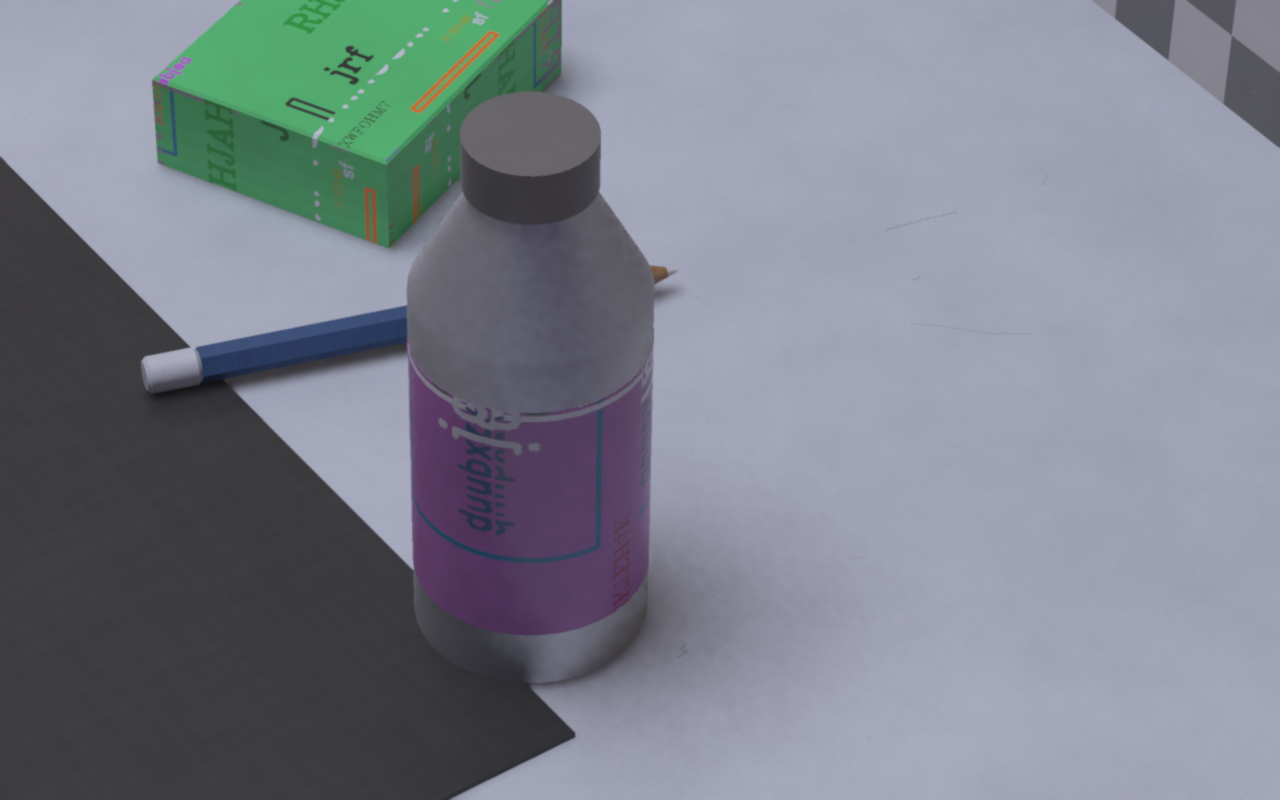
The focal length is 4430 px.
camera-to-bottle near (530, 404) distance - 0.954 m
camera-to-spot at (452, 162) distance - 1.146 m
camera-to-spot at (254, 341) distance - 1.086 m
camera-to-spot at (178, 435) distance - 1.072 m
camera-to-spot at (271, 202) distance - 1.142 m
